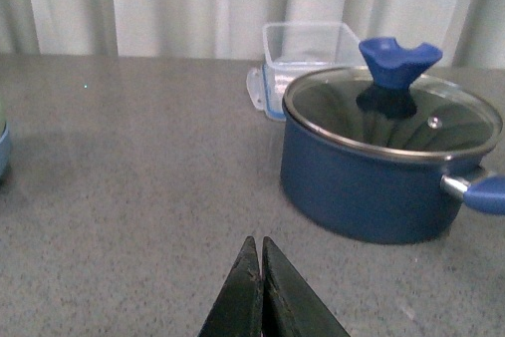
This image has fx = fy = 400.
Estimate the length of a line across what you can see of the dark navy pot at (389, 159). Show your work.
Physical span ≈ 16.6 cm
Edge pixels: (371, 39), (421, 240)
Span in the image = √((421 - 371)² + (240 - 39)²) = 207 px
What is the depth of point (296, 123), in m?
0.31
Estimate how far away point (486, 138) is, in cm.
27.8
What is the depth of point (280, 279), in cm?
8.1
